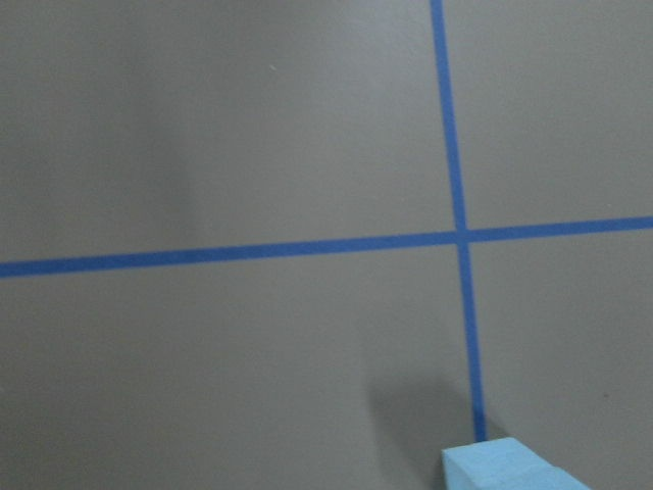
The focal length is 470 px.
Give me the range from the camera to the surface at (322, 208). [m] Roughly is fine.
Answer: ~0.33 metres
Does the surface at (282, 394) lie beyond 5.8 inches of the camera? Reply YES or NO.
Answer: YES
